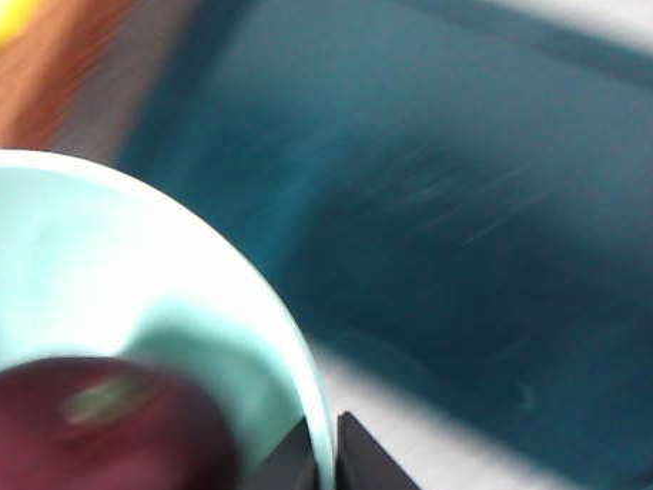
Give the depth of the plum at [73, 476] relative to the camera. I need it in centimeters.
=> Approximately 11.3 cm.
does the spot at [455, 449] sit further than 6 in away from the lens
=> yes
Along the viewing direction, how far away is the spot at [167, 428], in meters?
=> Roughly 0.125 m.
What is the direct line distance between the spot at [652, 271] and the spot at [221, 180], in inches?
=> Close to 6.9 in.
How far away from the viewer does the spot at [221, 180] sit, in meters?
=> 0.280 m or so.
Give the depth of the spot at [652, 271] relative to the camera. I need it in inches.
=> About 9.3 in from the camera.
